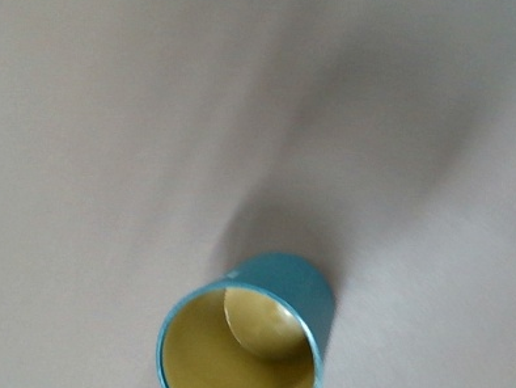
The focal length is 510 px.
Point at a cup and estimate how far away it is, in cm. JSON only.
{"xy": [242, 357], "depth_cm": 31.9}
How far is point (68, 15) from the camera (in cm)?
32.3
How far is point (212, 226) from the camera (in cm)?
32.8
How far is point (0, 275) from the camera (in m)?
0.362
